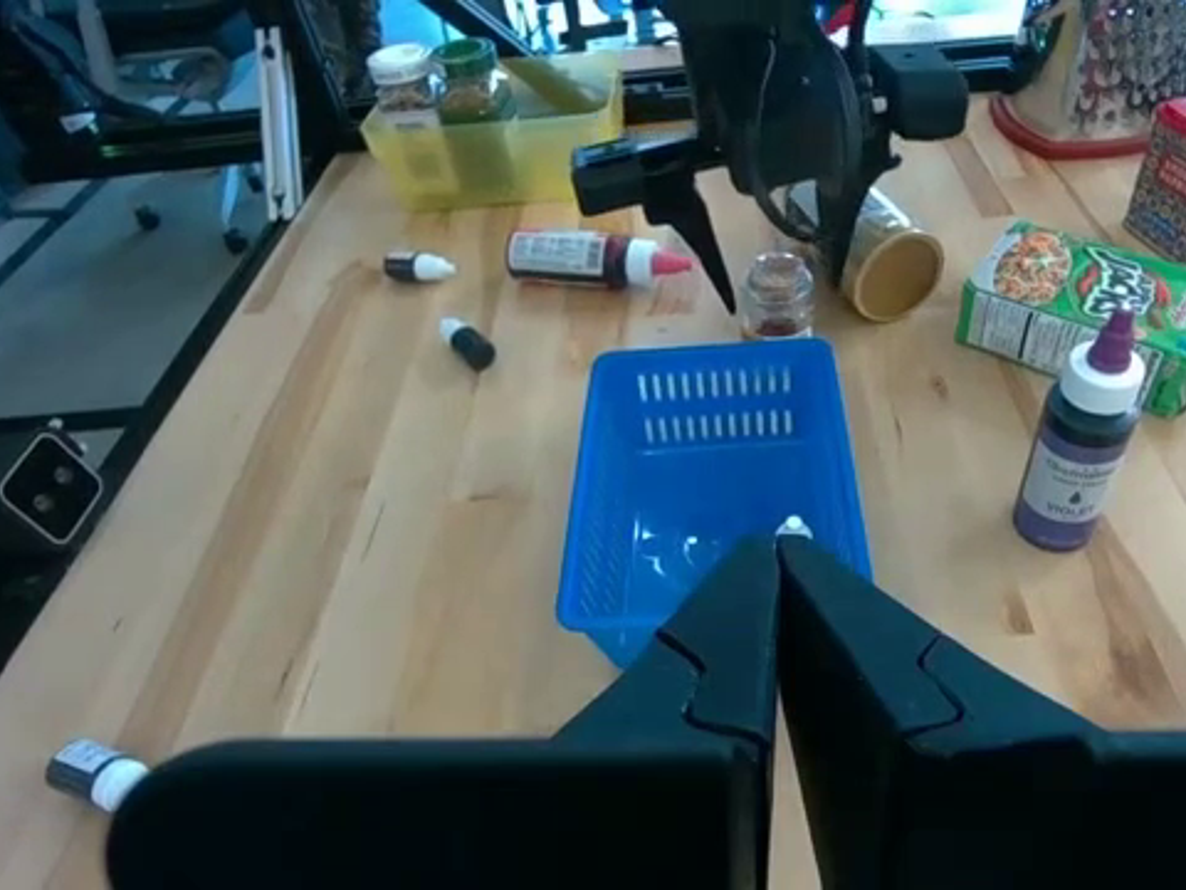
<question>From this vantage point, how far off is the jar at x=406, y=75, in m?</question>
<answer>About 0.551 m.</answer>
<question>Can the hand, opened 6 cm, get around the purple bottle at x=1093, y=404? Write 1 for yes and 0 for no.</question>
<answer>1</answer>
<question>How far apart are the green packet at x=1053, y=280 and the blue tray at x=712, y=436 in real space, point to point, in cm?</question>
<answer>Roughly 19.9 cm.</answer>
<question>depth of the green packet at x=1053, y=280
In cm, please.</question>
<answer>It's 42.4 cm away.</answer>
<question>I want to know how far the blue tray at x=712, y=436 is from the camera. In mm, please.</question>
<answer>About 410 mm.</answer>
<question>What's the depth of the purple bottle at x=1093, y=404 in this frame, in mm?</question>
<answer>That's 297 mm.</answer>
